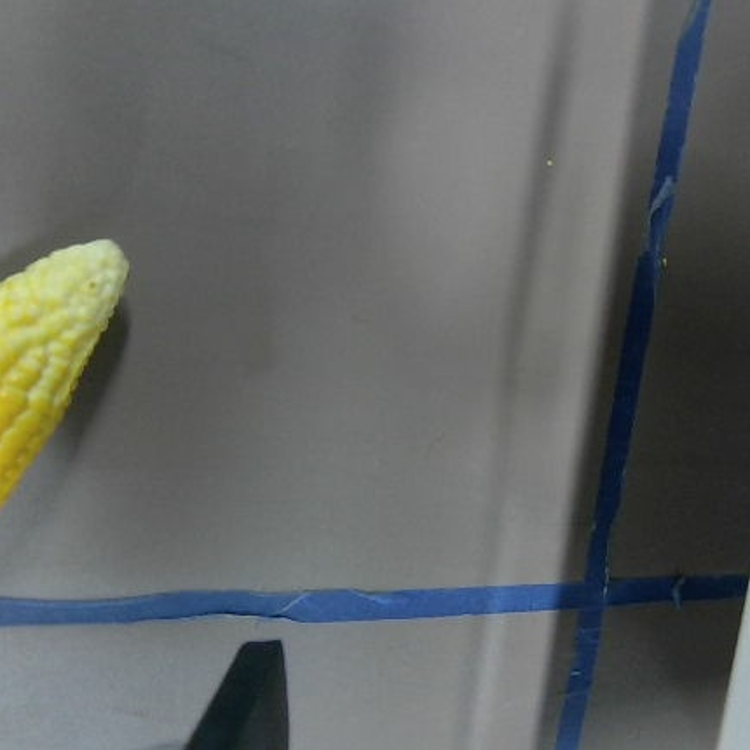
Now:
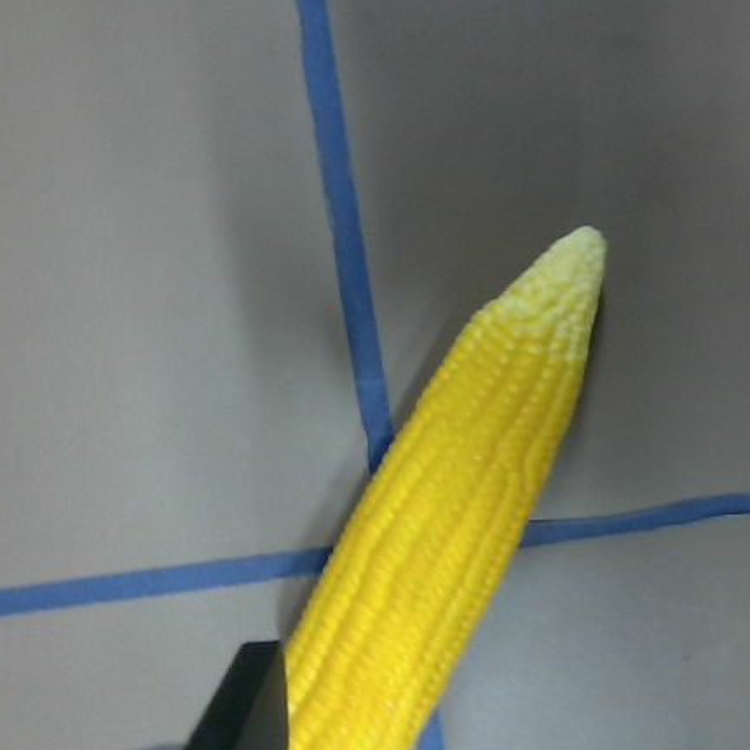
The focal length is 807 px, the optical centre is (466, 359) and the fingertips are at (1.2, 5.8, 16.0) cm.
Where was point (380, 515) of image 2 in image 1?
out of view
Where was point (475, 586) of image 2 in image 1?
out of view
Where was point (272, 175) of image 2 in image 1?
out of view
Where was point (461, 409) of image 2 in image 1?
out of view
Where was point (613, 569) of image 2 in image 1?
[67, 668]
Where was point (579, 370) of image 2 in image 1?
[49, 414]
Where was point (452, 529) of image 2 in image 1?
out of view
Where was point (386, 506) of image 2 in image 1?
out of view
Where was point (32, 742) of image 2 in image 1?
out of view
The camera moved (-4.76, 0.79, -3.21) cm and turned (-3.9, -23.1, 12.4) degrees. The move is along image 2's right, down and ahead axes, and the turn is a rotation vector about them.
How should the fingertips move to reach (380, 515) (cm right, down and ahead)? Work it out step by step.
Same point in image 1: out of view, so can't triangulate
Depth by eye: about 24.6 cm
Right of the camera = (x - centre x) * depth / focal length = (380 - 466) * 24.6 / 807 = -2.6 cm
Down from the camera = (y - centre y) * depth / focal length = (515 - 359) * 24.6 / 807 = 4.8 cm
From the fingertips = (right, down, depth) - fingertips = (-2.6, 4.8, 24.6) - (1.2, 5.8, 16.0) = (-3.8, -1.0, 8.6) cm
Between the fingers? no
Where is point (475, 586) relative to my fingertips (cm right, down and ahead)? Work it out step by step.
Same point in image 1: out of view, so can't triangulate
Depth by eye: about 24.9 cm
Right of the camera = (x - centre x) * depth / focal length = (475 - 466) * 24.9 / 807 = 0.3 cm
Down from the camera = (y - centre y) * depth / focal length = (586 - 359) * 24.9 / 807 = 7.0 cm
From the fingertips = (right, down, depth) - fingertips = (0.3, 7.0, 24.9) - (1.2, 5.8, 16.0) = (-0.9, 1.2, 8.9) cm
Between the fingers? no
